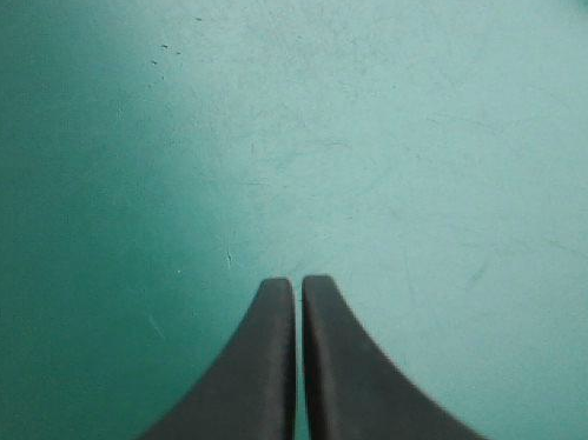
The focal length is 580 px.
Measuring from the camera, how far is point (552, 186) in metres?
0.349

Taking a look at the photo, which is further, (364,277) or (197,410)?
(364,277)

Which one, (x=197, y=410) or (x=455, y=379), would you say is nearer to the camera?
(x=197, y=410)

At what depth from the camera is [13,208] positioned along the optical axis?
0.352 meters

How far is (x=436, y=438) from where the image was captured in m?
0.067

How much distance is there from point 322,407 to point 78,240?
0.298 metres

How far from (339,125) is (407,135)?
0.138 ft

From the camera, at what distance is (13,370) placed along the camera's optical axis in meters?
0.332

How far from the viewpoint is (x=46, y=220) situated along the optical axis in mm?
351

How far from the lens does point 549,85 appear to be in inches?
14.30

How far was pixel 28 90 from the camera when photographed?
0.370 meters

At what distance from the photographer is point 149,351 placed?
0.334 m

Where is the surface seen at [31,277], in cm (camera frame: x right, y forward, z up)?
(-15.2, 34.3, -3.3)

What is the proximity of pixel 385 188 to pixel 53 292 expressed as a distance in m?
0.202

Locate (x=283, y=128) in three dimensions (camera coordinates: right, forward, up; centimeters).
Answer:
(-0.7, 36.1, 5.7)

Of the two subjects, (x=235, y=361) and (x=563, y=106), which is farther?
(x=563, y=106)

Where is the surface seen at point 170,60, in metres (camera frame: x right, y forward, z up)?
(-0.081, 0.373, 0.104)

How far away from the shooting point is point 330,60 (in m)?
0.371

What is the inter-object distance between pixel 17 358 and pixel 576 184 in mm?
336

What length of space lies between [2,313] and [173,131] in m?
0.142

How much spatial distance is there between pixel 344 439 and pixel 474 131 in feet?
1.047
